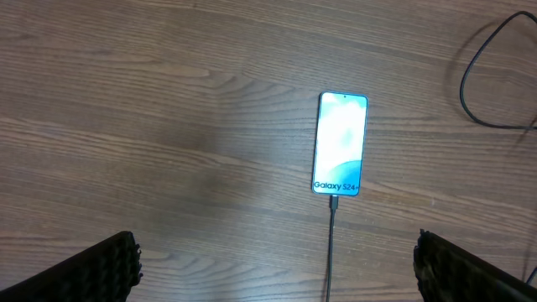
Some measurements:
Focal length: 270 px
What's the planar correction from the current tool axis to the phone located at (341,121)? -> right 11.2 cm, then down 7.1 cm
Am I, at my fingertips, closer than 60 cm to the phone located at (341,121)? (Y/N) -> Y
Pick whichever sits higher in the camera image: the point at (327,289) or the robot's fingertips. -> the robot's fingertips
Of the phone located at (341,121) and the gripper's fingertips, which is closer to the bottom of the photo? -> the gripper's fingertips
